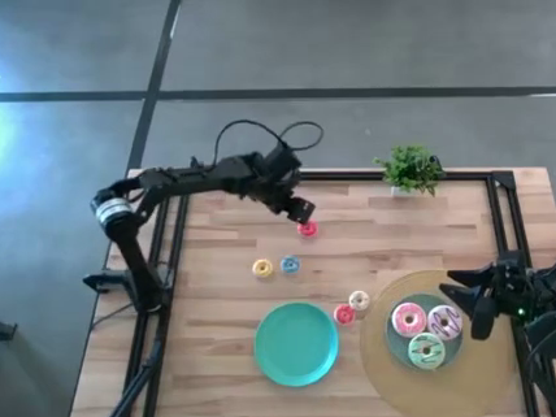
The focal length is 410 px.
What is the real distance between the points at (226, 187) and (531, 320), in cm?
59.7
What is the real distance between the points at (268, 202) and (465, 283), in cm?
46.6
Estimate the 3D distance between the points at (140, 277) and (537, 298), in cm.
76.7
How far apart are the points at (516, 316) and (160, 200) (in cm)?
63.4
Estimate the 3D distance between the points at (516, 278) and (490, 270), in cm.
10.4
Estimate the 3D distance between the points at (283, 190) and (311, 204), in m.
0.076
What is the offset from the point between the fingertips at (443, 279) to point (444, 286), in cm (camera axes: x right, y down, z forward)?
-0.6, 0.8, -2.9
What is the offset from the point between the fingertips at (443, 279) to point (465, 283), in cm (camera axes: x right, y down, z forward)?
4.2, 0.8, 0.8
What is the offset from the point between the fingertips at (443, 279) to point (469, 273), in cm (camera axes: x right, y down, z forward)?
4.5, -1.2, -0.4
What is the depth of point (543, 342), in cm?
57.7
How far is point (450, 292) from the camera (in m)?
0.707
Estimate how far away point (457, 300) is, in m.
0.701
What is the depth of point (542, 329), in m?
0.575
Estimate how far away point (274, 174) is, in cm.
89.9
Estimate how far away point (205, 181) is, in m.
0.779
